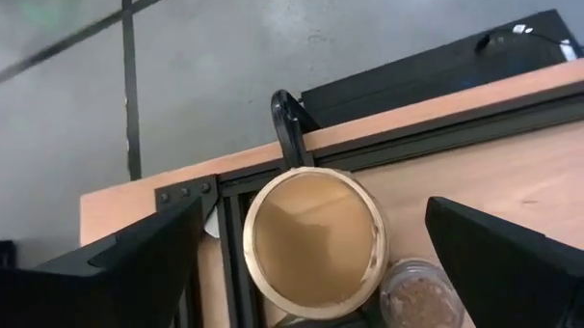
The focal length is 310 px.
Seen from the wrist camera, if a straight sideways move brings the gripper against the squat round jar at (422,292), which side of the squat round jar at (422,292), right or left, gets touched?
Answer:
left
If you trim the photo inward from its right edge, which gets cut off first, the tan-topped jar at (315,241) or the squat round jar at (422,292)?
Answer:
the squat round jar
